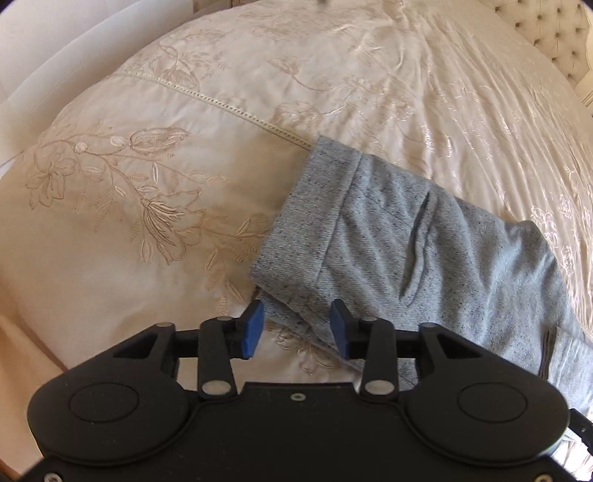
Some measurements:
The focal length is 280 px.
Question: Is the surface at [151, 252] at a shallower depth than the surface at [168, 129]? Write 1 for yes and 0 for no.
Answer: 1

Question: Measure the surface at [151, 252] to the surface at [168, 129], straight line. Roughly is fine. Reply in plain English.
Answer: About 12 centimetres, straight-line.

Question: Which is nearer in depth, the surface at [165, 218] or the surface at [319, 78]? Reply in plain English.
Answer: The surface at [165, 218] is closer to the camera.

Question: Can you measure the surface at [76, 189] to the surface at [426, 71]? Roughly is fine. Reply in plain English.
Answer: Somewhere around 54 centimetres.

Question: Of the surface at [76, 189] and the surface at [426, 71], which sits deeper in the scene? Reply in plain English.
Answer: It would be the surface at [426, 71].

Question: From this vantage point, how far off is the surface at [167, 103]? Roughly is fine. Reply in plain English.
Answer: Roughly 24 centimetres.

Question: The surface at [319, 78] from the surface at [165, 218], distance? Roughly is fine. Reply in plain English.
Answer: Straight line: 25 centimetres.

